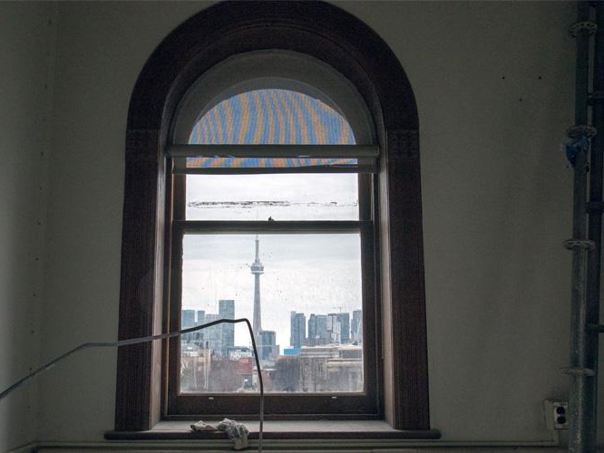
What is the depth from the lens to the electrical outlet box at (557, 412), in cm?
245.3
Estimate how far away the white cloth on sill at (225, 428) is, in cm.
244.5
